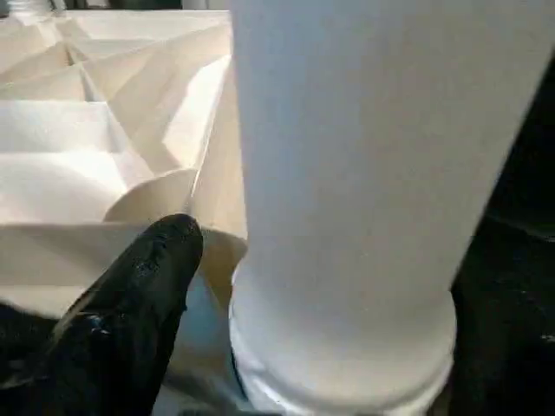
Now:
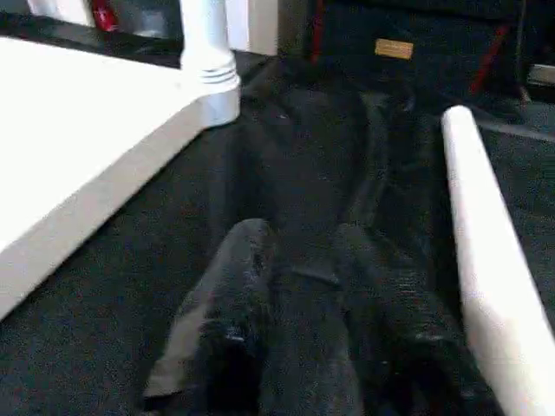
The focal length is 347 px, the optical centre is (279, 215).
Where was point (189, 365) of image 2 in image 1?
on the gripper
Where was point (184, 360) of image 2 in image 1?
on the gripper
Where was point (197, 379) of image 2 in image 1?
on the gripper
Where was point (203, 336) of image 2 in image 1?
on the gripper
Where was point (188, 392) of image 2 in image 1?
on the gripper
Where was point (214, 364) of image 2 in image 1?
on the gripper
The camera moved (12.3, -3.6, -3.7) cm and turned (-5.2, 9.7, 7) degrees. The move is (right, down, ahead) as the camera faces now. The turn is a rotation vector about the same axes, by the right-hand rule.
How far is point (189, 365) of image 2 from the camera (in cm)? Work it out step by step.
In image 1: it moves with the camera, so can't triangulate
Estimated depth ~ 5.8 cm
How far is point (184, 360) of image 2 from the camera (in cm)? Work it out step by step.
In image 1: it moves with the camera, so can't triangulate
Estimated depth ~ 5.9 cm
